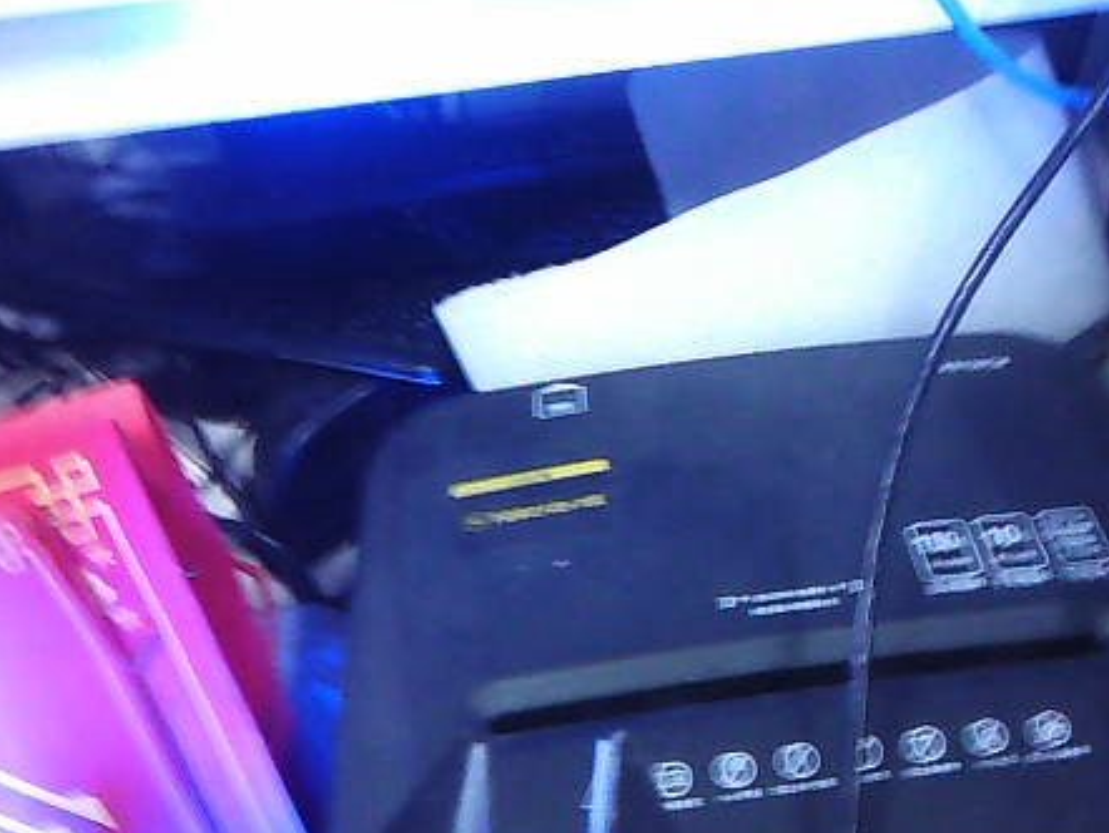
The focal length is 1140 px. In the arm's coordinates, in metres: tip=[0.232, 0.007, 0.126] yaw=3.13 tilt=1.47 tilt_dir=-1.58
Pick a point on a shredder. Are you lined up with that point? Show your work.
Shredder: at (784, 628)
Where the gripper would land, going straight down: below the image
Gap right in the image ≈ 0.032 m
Gap up in the image ≈ 0.204 m
Image right, in the arm's axes = (cos(yaw), sin(yaw)) = (cos(3.13), sin(3.13)) = (-1.000, 0.012)
Image up, in the arm's axes = (-sin(yaw), cos(yaw)) = (-0.012, -1.000)
Move = gap right * image right + gap up * image up = 0.032 * (-1.000, 0.012) + 0.204 * (-0.012, -1.000) = (-0.034, -0.204) m
Target = tip + move = (0.232, 0.007) + (-0.034, -0.204) = (0.198, -0.197) m
Distance to move = sqrt((-0.034)^2 + (-0.204)^2) = 0.207 m
Lined up (within 0.02 m)? 0.207 >= 0.02, so no
